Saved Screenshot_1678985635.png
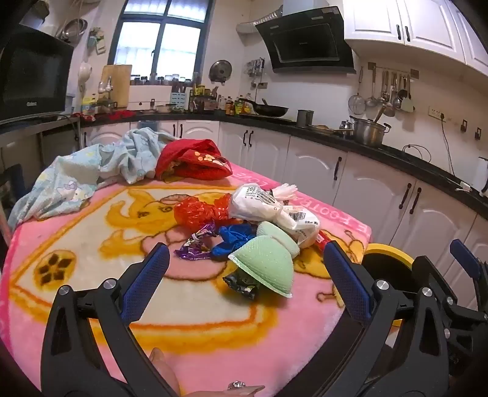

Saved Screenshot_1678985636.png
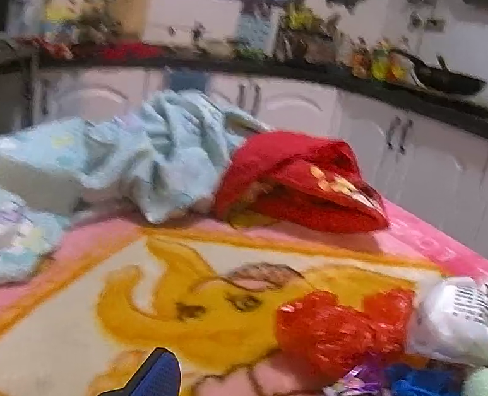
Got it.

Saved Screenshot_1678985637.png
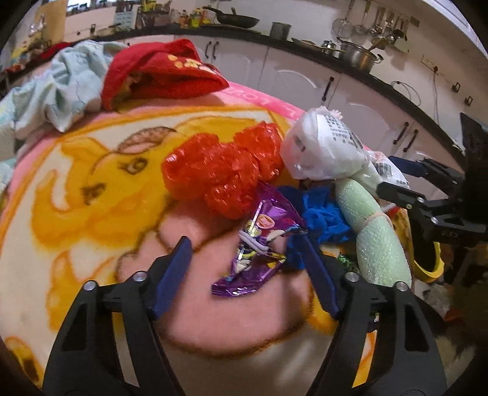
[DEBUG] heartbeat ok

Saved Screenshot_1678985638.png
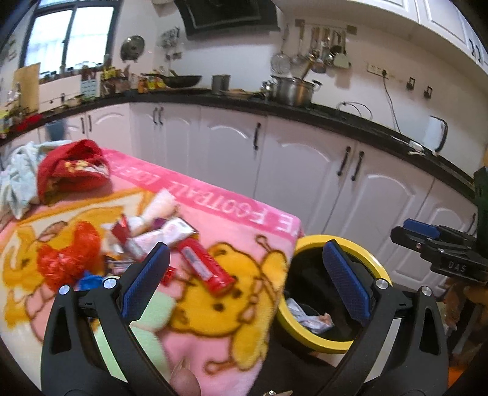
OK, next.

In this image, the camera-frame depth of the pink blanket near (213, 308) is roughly 0.194m.
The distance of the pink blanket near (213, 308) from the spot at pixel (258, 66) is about 1.449m.
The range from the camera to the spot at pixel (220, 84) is 1.128m.
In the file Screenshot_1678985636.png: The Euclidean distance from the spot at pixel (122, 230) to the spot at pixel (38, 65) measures 1.066m.
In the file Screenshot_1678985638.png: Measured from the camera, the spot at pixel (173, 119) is 1.053m away.
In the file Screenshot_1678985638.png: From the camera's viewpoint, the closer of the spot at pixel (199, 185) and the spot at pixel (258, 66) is the spot at pixel (199, 185).
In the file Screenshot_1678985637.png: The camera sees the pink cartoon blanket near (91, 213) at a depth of 0.124m.
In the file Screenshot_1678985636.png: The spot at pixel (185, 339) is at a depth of 0.298m.
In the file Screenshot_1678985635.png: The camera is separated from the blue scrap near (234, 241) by 0.283m.
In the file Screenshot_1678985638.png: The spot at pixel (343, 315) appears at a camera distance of 0.377m.
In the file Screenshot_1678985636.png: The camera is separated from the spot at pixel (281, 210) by 0.537m.
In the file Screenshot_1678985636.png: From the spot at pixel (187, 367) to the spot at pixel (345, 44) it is 2.147m.
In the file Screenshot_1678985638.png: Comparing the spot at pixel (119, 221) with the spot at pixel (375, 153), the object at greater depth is the spot at pixel (375, 153).
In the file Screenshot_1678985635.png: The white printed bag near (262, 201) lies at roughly 0.306m from the camera.
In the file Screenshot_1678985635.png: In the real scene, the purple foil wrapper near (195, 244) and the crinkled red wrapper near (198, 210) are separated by 0.059m, point to point.
